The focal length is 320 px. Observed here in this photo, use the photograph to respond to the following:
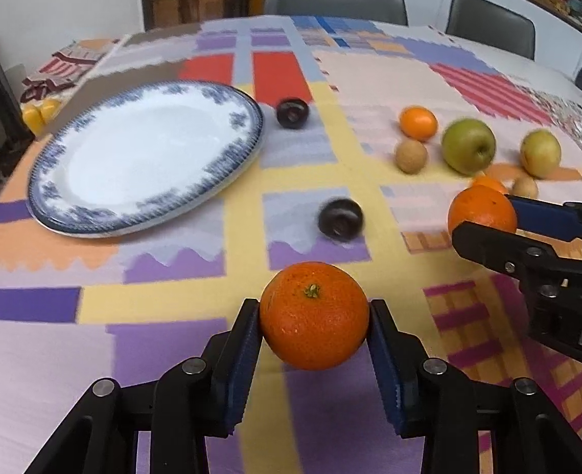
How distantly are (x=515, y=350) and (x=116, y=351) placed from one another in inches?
8.99

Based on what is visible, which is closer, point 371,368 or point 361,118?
point 371,368

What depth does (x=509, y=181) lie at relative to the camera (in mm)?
242

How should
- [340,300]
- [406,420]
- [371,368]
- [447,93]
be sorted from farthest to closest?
[447,93] > [371,368] > [340,300] > [406,420]

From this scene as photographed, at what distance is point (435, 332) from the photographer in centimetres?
15.5

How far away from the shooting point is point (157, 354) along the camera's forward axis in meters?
0.144

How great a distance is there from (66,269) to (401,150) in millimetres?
258

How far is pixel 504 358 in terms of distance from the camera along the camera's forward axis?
0.142 m

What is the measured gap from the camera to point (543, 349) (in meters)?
0.143

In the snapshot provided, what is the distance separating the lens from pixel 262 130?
23.8 cm

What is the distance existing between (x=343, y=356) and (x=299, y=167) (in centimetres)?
16.3

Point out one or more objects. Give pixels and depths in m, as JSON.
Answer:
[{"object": "blue-rimmed white plate", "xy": [144, 154], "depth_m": 0.238}]

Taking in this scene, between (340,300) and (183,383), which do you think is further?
(340,300)

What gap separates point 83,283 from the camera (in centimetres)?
16.5

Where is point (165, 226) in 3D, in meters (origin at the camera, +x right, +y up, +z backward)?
(-0.083, 0.006, -0.196)

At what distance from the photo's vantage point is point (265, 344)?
0.151 m

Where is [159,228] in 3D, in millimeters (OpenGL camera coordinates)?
(-87, 5, -194)

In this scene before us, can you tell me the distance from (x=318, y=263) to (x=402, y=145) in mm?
157
